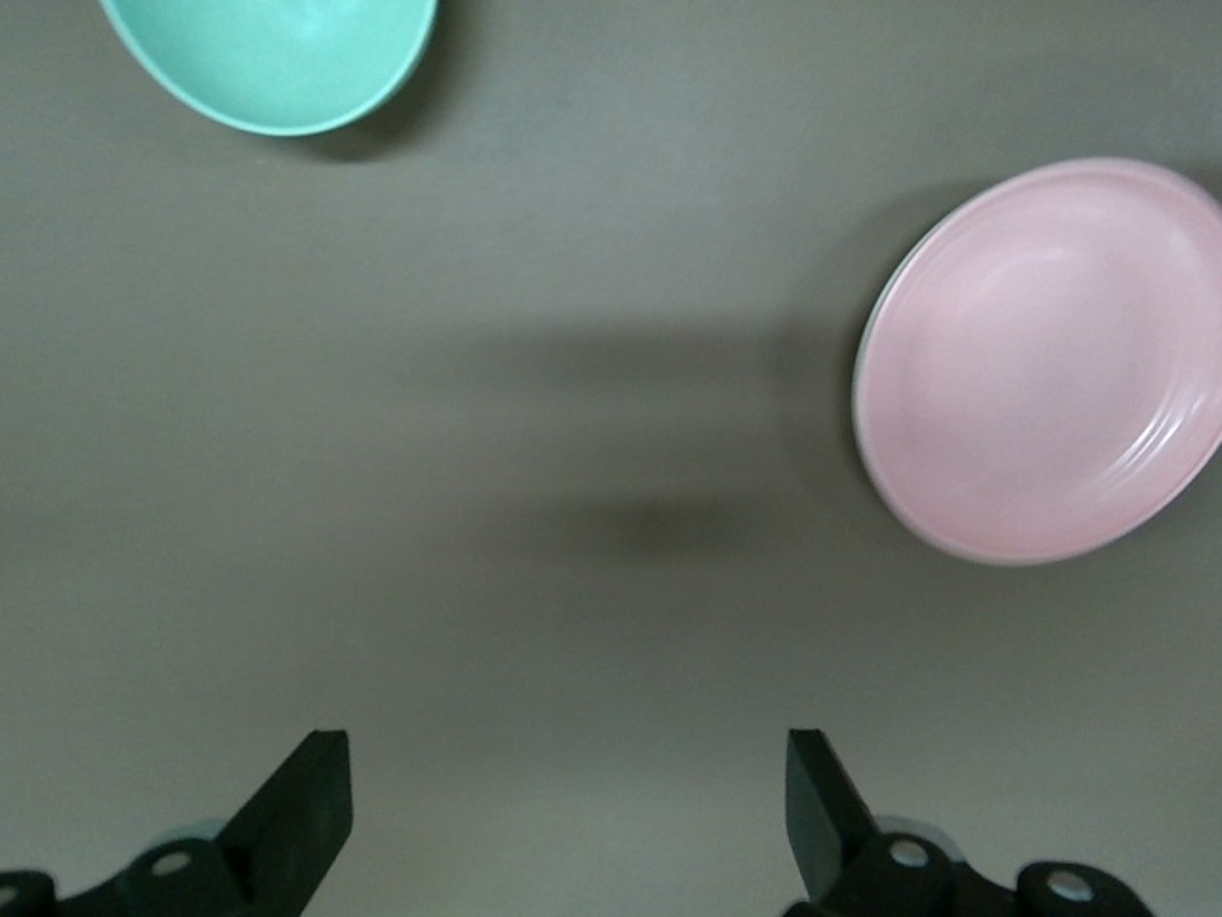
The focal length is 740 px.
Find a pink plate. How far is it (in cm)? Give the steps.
Location: (1037, 386)
Opposite edges: (1037, 169), (1037, 560)
Size in pixels = 560 - 169 = 391 px
True size ≈ 19.4 cm
Distance from the camera = focal length · true size / size in pixels = 740 · 19.4 / 391 = 36.7 cm
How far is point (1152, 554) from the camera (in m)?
0.419
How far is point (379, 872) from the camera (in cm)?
49.2
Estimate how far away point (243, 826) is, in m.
0.115
